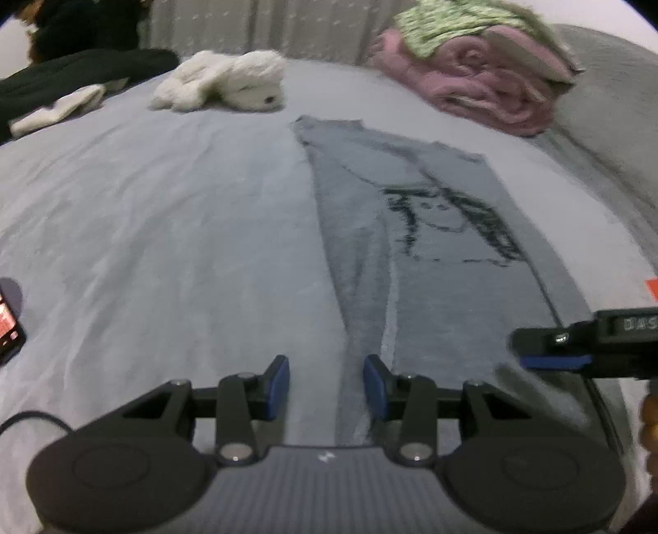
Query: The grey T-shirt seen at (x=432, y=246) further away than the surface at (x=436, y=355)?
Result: Yes
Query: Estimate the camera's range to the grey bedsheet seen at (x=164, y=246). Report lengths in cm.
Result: About 20.9 centimeters from the camera.
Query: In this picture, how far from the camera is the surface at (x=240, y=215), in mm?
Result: Roughly 249 millimeters from the viewpoint.
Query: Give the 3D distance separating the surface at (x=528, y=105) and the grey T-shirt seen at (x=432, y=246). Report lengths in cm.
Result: Just about 99.9 centimeters.
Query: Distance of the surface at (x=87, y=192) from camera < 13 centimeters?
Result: No
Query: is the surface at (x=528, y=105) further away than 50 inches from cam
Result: No
